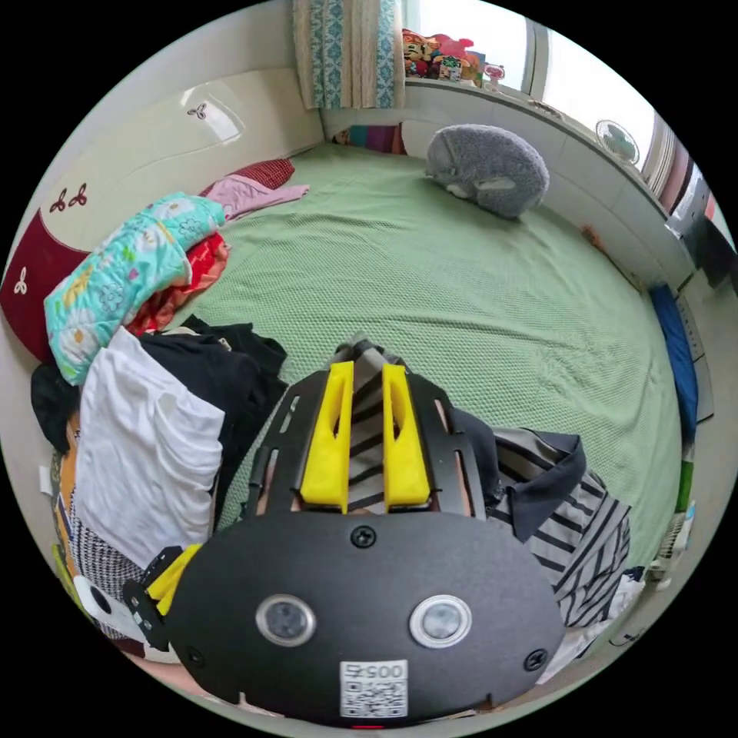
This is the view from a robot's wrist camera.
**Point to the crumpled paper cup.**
I can't spot any crumpled paper cup.

**Does this frame include the green bed? Write 1 for yes and 0 for no.**
1

**Checking: how far is the point at (440, 290) from my camera right now in meters?**
Maybe 0.341 m.

**How far is it from the point at (331, 295) over to the point at (435, 201) in meters?**
Approximately 0.482 m.

